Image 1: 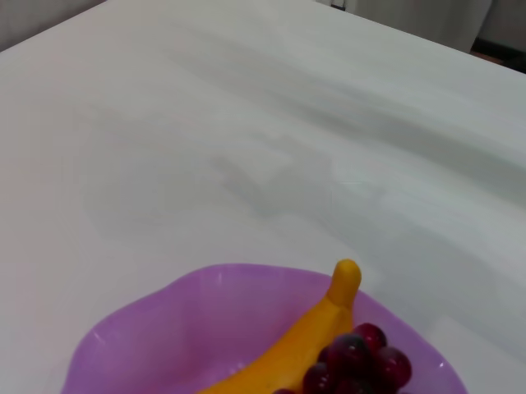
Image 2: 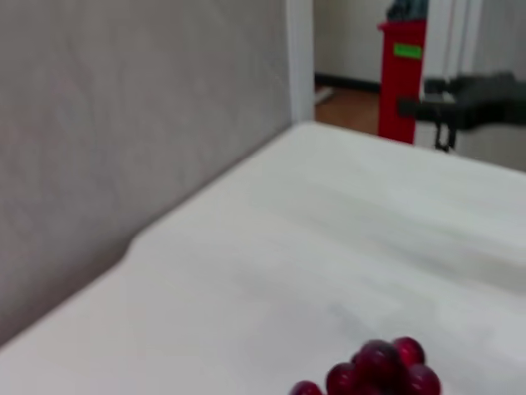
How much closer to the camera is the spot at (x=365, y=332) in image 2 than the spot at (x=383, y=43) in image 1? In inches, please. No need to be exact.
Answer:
5 inches
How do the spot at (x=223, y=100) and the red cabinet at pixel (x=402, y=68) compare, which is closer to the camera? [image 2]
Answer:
The spot at (x=223, y=100)
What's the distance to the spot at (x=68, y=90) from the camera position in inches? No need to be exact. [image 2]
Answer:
21 inches
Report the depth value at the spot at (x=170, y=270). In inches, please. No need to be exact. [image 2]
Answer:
26 inches
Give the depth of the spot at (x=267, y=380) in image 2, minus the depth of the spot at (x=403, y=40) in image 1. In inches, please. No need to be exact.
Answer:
-7 inches
